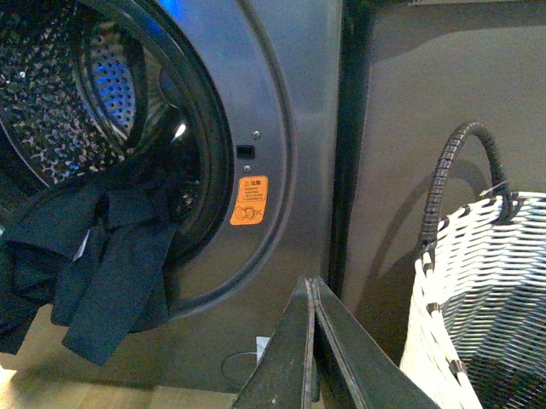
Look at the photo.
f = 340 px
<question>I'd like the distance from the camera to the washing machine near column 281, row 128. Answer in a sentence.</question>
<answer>The estimated depth of the washing machine near column 281, row 128 from the camera is 32.8cm.</answer>
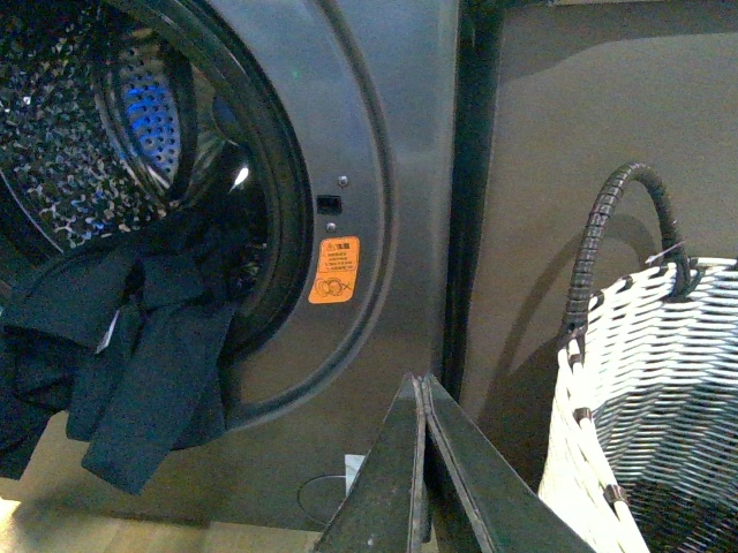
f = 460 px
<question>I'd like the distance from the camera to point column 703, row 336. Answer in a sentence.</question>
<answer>The estimated depth of point column 703, row 336 from the camera is 36.7cm.</answer>
